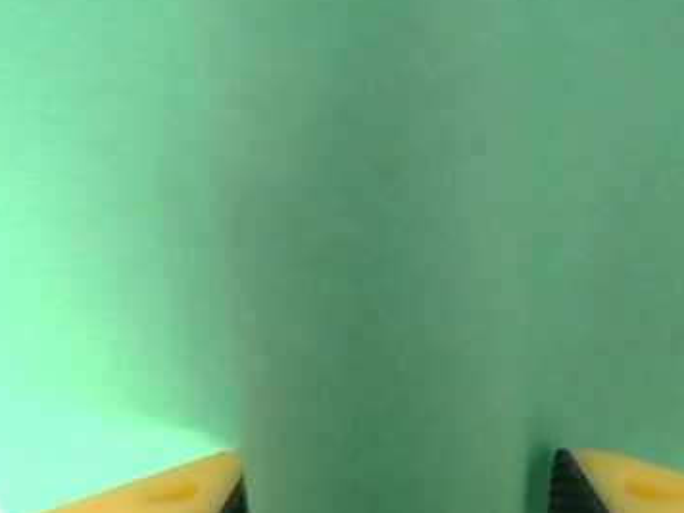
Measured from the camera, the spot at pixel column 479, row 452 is 8.0 centimetres away.
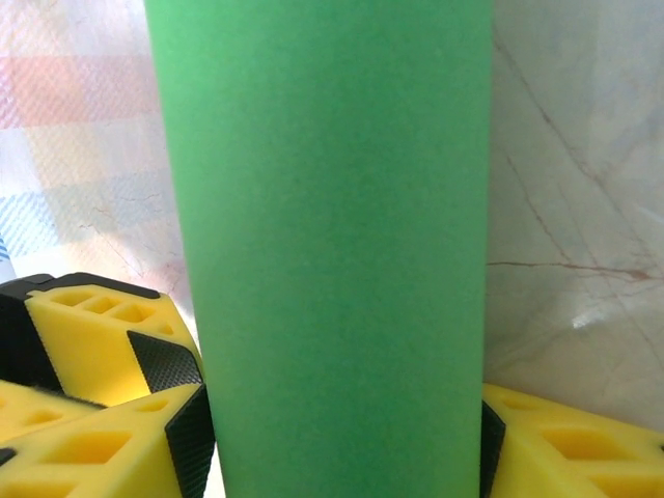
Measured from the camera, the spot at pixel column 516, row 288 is 7.8 centimetres away.
